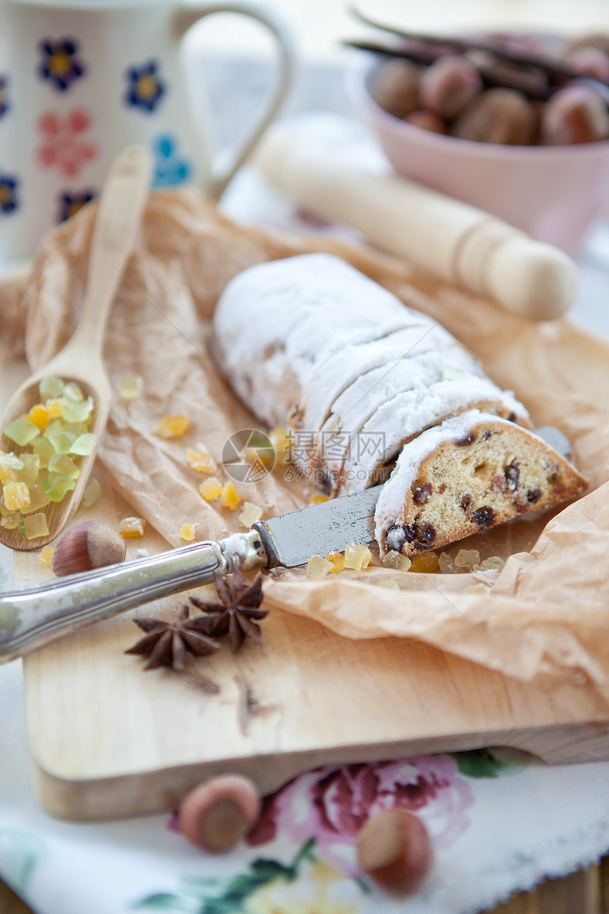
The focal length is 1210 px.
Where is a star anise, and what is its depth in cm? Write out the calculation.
Location: (173, 640)
Opposite edges: (125, 651), (215, 642)
Size in pixels = √((215 − 125)² + (651 − 642)²) = 90 px
True size ≈ 2.9 cm
Distance from the camera = focal length × true size ÷ size in pixels = 1210 × 2.9 ÷ 90 = 39.0 cm
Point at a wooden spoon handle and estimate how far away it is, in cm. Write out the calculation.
Location: (112, 241)
Opposite edges: (85, 346), (138, 147)
Size in pixels = √((138 − 85)² + (346 − 147)²) = 206 px
True size ≈ 9.1 cm
Distance from the camera = focal length × true size ÷ size in pixels = 1210 × 9.1 ÷ 206 = 53.5 cm
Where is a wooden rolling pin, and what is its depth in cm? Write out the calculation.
Location: (421, 226)
Opposite edges: (259, 149), (574, 297)
Size in pixels = √((574 − 259)² + (297 − 149)²) = 348 px
True size ≈ 15.9 cm
Distance from the camera = focal length × true size ÷ size in pixels = 1210 × 15.9 ÷ 348 = 55.3 cm
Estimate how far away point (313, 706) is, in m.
0.376
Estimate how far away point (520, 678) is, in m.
0.372
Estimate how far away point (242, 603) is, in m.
0.394
